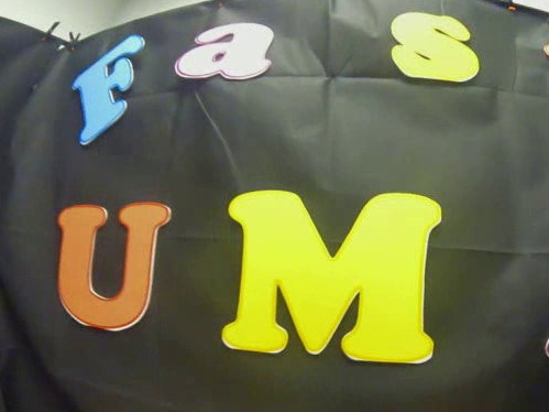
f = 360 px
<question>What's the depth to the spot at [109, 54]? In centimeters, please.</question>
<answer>80.6 centimeters</answer>
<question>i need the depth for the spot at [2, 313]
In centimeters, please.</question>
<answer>71.2 centimeters</answer>
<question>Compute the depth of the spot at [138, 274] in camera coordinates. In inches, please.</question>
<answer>25.2 inches</answer>
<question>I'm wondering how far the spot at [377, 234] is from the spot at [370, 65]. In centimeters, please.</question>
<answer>38.8 centimeters</answer>
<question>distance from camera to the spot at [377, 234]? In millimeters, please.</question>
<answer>548 millimeters</answer>
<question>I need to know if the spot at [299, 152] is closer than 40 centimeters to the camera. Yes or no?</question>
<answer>no</answer>
